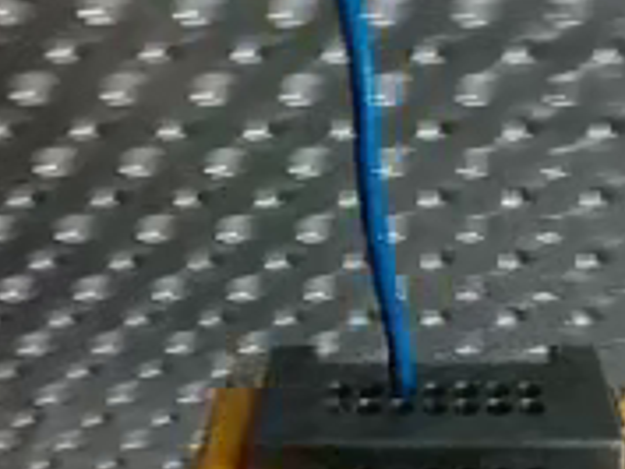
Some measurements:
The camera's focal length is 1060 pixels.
Question: So how far is the spot at pixel (x=594, y=93) from the spot at pixel (x=139, y=372)? In centimetres, please.
Answer: 14.9 centimetres

Question: So how far is the spot at pixel (x=167, y=160) from the spot at pixel (x=54, y=319)? In centimetres, please.
Answer: 6.4 centimetres

Question: So how far is the spot at pixel (x=65, y=400) from the spot at pixel (x=256, y=442)? In centimetres, please.
Answer: 21.2 centimetres

Question: How far does the camera sit from the spot at pixel (x=337, y=146)? In centimetres, please.
Answer: 25.3 centimetres

